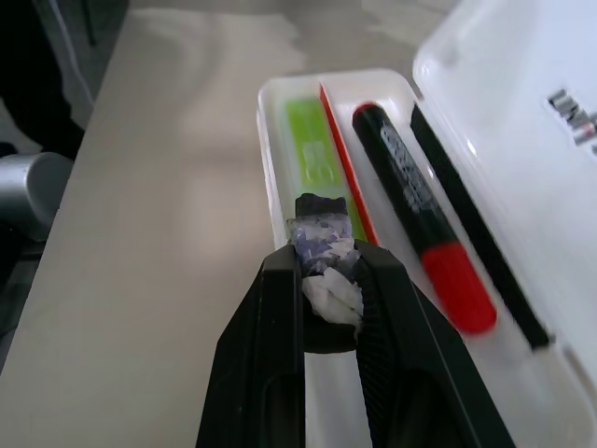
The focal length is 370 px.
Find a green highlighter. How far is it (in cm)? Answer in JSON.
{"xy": [315, 167], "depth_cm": 17.3}
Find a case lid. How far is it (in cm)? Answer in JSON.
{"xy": [506, 69], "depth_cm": 17.0}
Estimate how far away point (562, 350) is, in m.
0.129
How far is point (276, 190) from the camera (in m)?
0.178
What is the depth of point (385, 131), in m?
0.180
